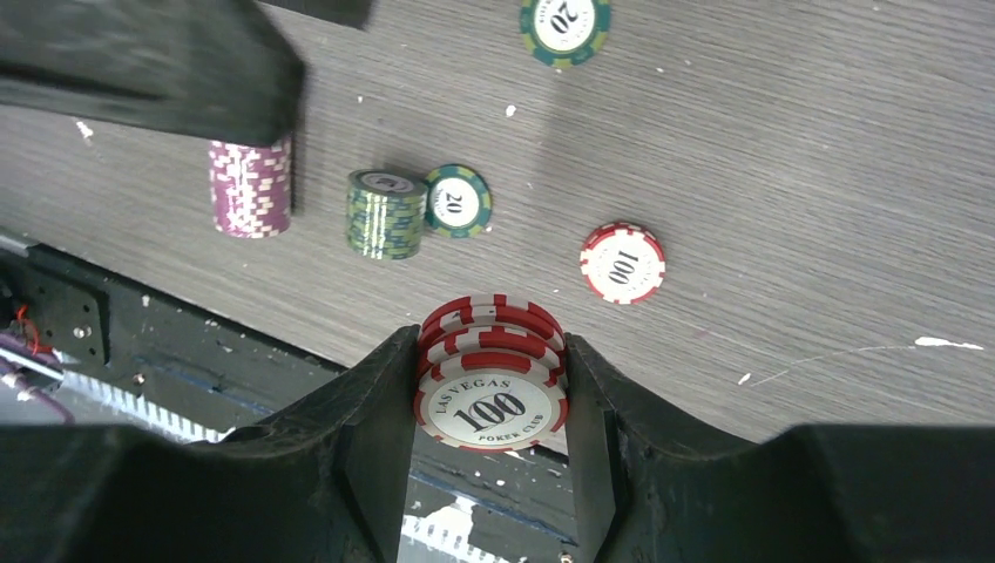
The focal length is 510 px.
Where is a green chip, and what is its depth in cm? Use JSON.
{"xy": [564, 26], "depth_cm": 22.3}
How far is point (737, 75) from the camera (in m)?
0.216
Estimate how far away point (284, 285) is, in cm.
32.7
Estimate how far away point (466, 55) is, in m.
0.241
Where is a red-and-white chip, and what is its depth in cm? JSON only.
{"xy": [485, 339], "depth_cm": 11.7}
